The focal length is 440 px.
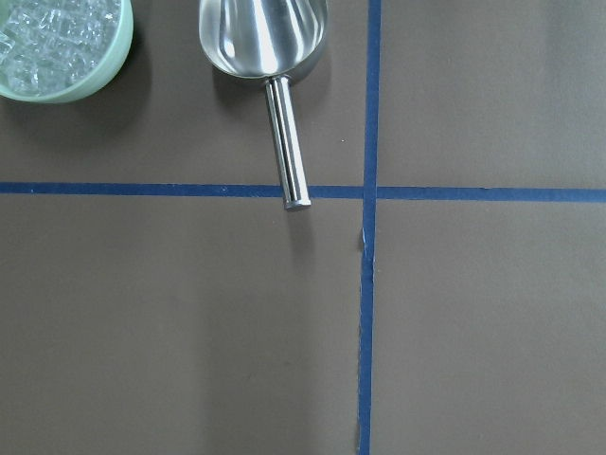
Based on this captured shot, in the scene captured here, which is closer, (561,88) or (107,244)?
(561,88)

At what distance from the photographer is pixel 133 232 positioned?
0.365 m

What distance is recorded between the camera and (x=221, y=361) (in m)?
0.355

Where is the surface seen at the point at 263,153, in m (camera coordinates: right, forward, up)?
(-0.033, 0.356, 0.059)

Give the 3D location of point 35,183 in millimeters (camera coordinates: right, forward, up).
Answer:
(-231, 375, 37)

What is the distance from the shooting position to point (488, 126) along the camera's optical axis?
33.9 cm

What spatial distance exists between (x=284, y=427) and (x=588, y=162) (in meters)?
0.312

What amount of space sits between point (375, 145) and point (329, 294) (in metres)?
0.124

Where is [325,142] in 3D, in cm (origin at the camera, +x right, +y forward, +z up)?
(1.7, 35.1, 6.7)

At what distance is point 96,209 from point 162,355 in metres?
0.134

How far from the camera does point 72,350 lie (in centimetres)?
36.8

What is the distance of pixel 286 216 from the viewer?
13.91 inches

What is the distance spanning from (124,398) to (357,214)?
24.5cm

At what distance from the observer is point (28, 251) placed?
374mm

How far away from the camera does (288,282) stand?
352 mm

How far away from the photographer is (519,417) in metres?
0.332

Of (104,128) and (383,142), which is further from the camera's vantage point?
(104,128)

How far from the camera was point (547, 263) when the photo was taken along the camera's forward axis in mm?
333

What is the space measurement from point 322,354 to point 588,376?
0.201 m

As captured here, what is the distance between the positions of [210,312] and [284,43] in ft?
0.719
